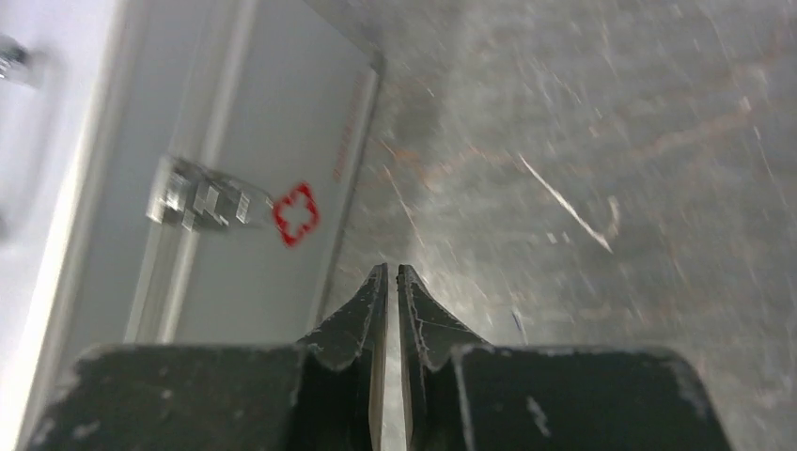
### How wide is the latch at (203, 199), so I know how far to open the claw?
2.9 cm.

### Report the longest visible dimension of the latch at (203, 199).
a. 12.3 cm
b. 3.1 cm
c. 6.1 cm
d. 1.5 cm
c. 6.1 cm

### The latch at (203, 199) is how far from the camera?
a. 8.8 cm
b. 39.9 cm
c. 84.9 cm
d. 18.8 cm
d. 18.8 cm

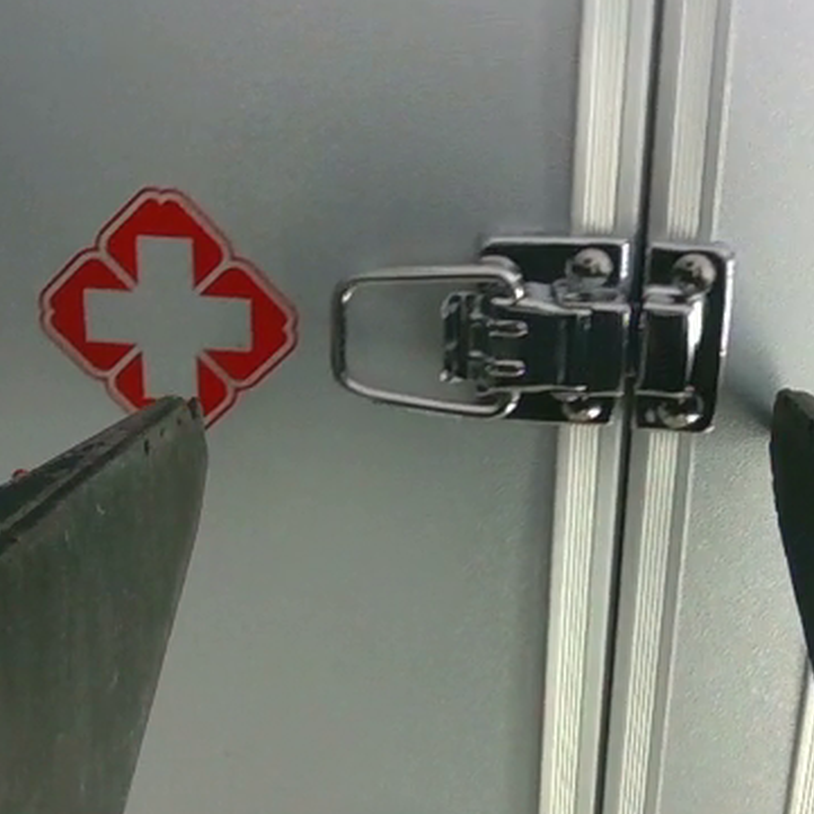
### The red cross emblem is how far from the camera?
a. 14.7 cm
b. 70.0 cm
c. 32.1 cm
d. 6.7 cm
a. 14.7 cm

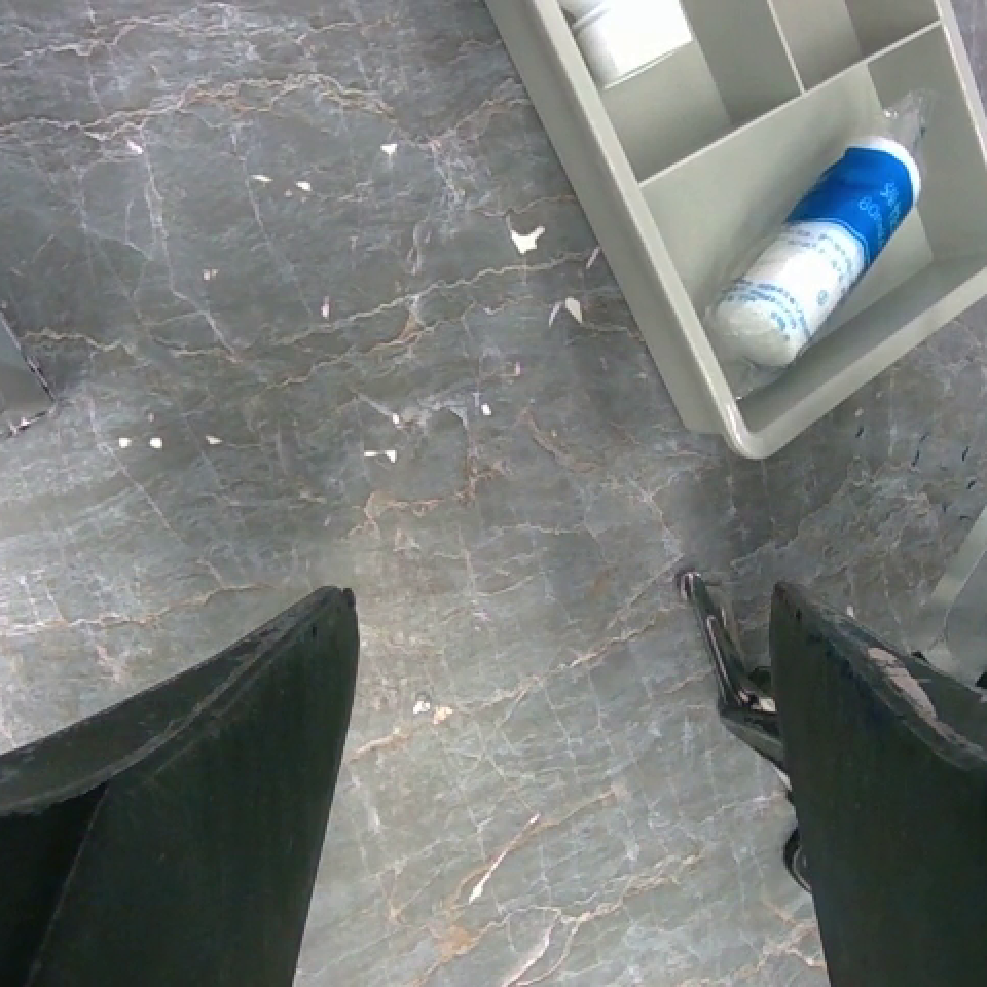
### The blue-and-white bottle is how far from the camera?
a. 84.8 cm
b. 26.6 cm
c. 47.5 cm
b. 26.6 cm

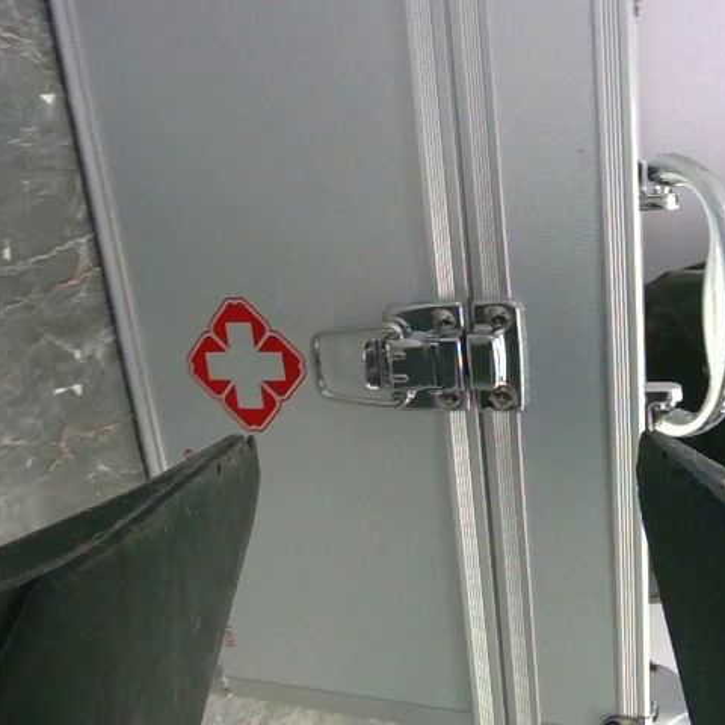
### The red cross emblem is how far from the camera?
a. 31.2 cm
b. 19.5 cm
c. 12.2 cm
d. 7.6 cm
b. 19.5 cm

